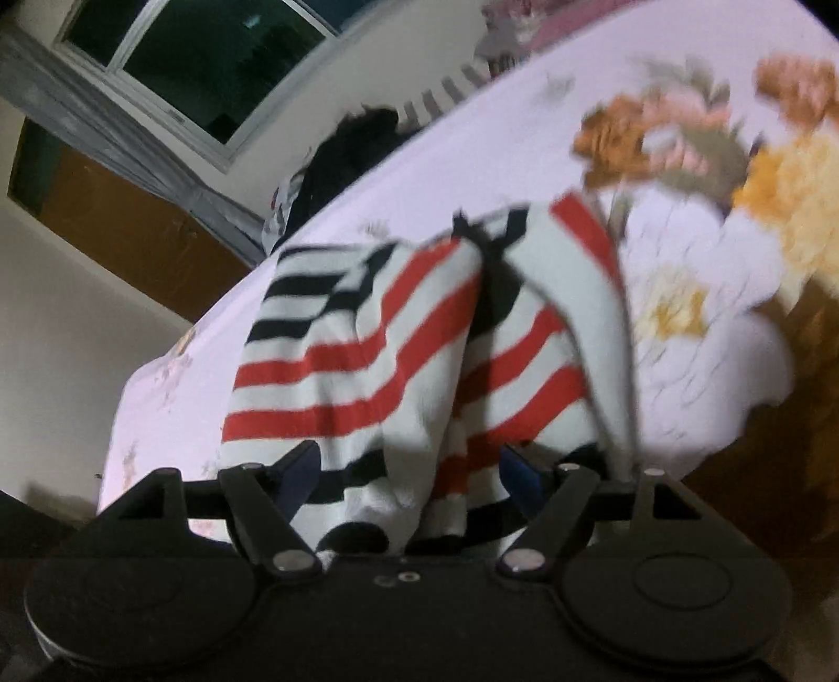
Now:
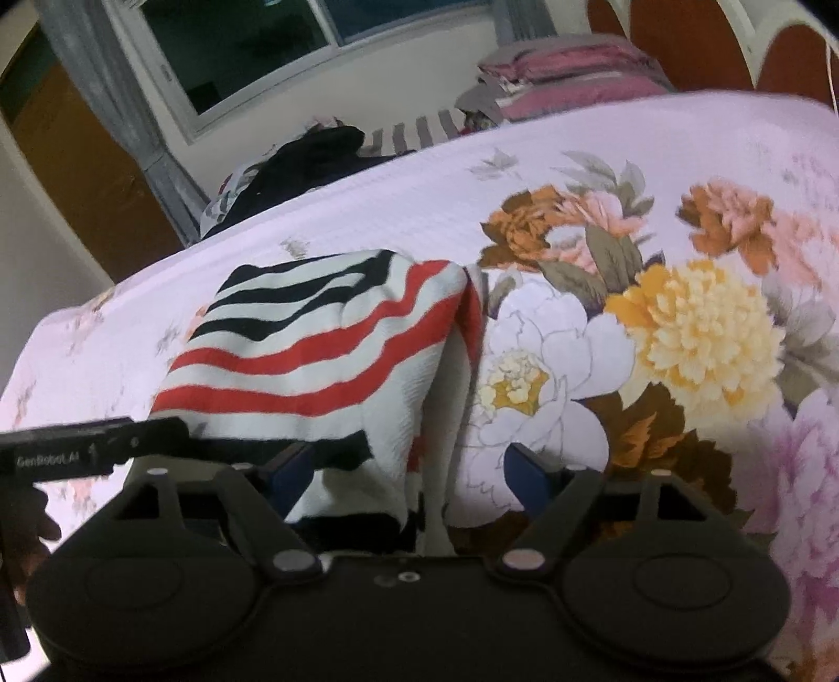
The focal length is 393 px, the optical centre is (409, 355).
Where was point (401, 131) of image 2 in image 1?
[430, 97]
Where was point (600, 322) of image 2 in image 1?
[733, 223]
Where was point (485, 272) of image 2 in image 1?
[594, 197]
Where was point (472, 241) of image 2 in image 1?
[566, 172]
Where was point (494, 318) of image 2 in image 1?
[625, 241]
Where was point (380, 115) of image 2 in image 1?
[403, 89]
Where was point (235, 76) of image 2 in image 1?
[246, 98]
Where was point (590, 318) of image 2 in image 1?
[723, 220]
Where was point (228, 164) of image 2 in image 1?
[270, 180]
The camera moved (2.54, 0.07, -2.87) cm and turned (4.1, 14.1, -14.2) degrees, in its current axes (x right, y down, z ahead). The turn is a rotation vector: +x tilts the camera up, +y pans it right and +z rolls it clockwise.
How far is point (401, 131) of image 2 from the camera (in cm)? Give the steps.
Match in image 1: (430, 97)
Lens distortion: too large to triangulate
Depth by eye ≈ 142.3 cm
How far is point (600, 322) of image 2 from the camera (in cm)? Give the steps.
Match in image 1: (733, 223)
Lens distortion: too large to triangulate
Depth by eye ≈ 20.5 cm
